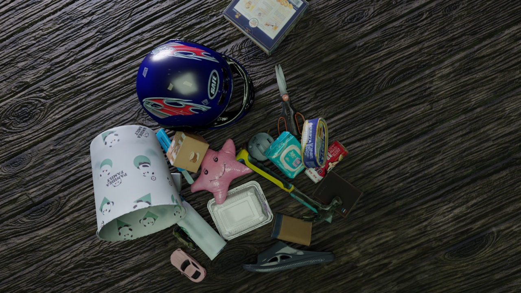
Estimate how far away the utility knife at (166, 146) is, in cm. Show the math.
Edges: (158, 130), (190, 184)
Physical size across the view ~ 18.9 cm
Apparent size = sqrt((190 - 158)**2 + (184 - 130)**2) = 63 px
Focal length ~ 370 px
Distance from the camera = focal length * physical size / apparent size = 370 * 18.9 / 63 = 111.0 cm
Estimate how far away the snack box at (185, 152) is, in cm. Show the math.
Edges: (194, 133), (179, 167)
Physical size across the view ~ 10.7 cm
Apparent size = sqrt((194 - 179)**2 + (167 - 133)**2) = 37 px
Distance from the camera = focal length * physical size / apparent size = 370 * 10.7 / 37 = 107.0 cm
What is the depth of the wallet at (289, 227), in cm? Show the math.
Edges: (273, 224), (311, 233)
Physical size across the view ~ 11.4 cm
Apparent size = sqrt((311 - 273)**2 + (233 - 224)**2) = 39 px
Distance from the camera = focal length * physical size / apparent size = 370 * 11.4 / 39 = 108.2 cm
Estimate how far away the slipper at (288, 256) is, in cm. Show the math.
Edges: (243, 268), (332, 252)
Physical size across the view ~ 26.1 cm
Apparent size = sqrt((332 - 243)**2 + (268 - 252)**2) = 90 px
Distance from the camera = focal length * physical size / apparent size = 370 * 26.1 / 90 = 107.3 cm
